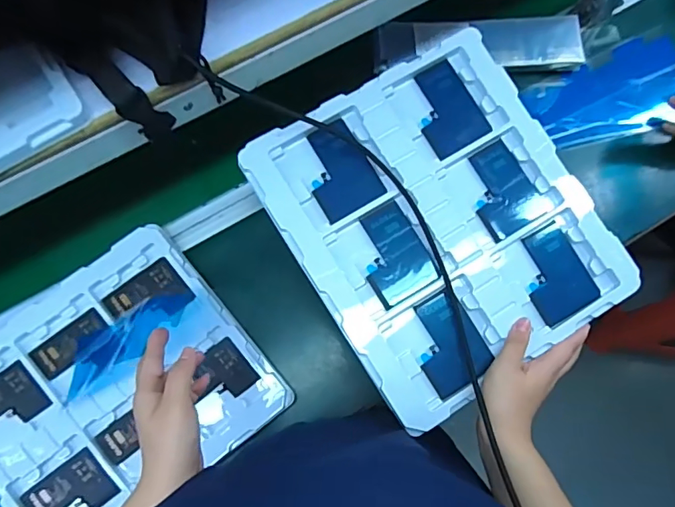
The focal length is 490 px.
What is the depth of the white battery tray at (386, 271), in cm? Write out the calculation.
Edges: (362, 85), (543, 353)
True span ≈ 32.1 cm
Span in pixels = √((543 - 362)² + (353 - 85)²) = 323 px
Distance from the camera = focal length × true span / span in pixels = 490 × 32.1 / 323 = 48.7 cm
